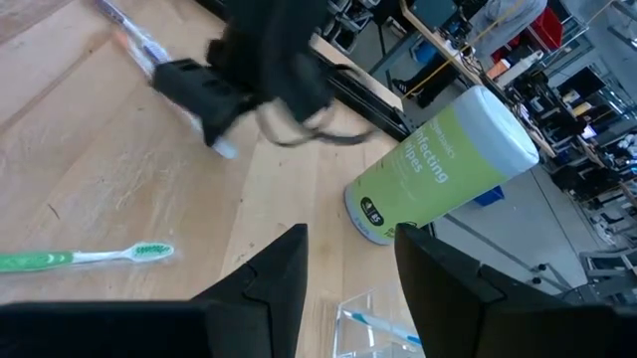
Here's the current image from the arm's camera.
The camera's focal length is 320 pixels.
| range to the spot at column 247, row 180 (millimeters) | 358 |
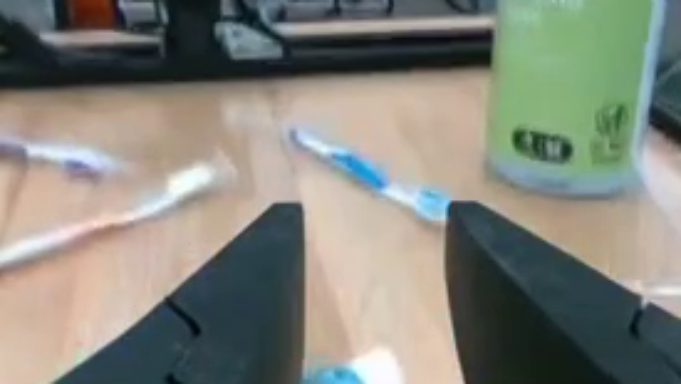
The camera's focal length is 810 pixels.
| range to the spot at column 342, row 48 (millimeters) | 792 |
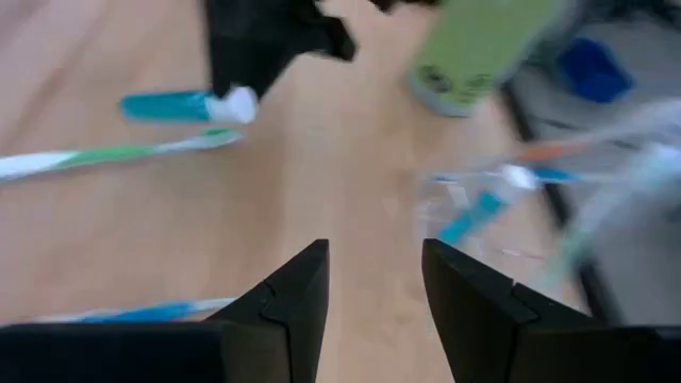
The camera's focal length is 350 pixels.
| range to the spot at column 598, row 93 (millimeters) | 2650 |
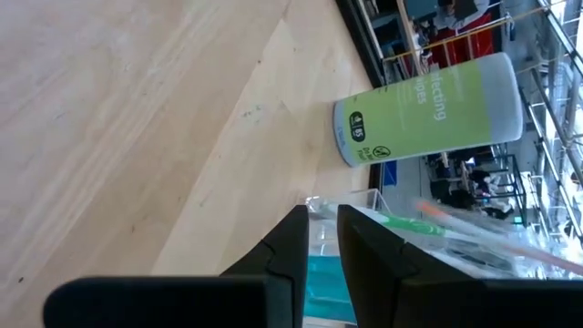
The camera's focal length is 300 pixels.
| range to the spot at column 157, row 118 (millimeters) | 183 |
